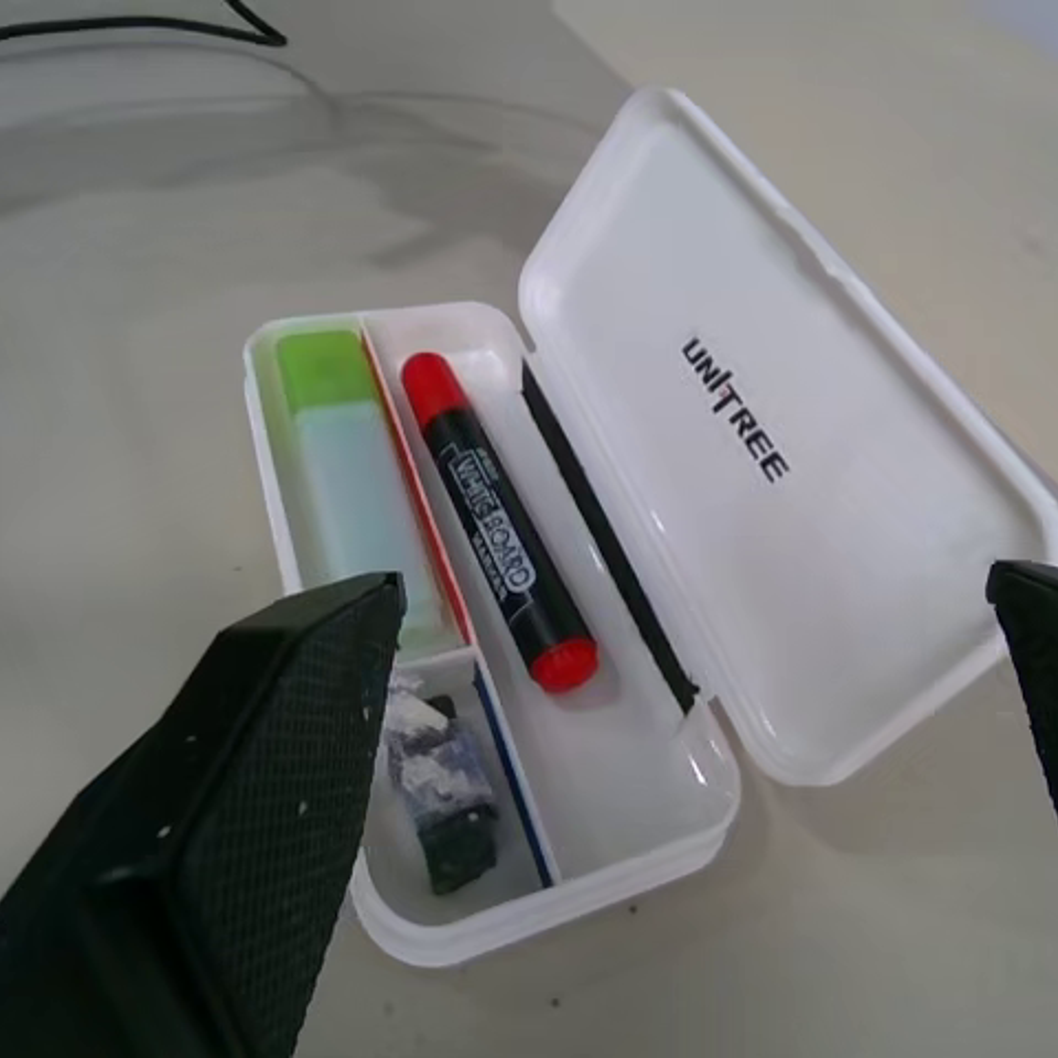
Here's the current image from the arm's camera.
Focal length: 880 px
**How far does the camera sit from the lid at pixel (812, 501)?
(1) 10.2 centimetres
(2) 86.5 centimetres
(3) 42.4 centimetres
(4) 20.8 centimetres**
4

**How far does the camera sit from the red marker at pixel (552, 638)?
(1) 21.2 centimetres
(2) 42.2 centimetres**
1

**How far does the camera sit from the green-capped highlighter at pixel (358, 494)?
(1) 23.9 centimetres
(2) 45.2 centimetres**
1

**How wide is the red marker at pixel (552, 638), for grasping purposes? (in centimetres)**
1.6 centimetres

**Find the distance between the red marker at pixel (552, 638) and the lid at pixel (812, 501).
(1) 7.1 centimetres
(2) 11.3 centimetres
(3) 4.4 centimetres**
1

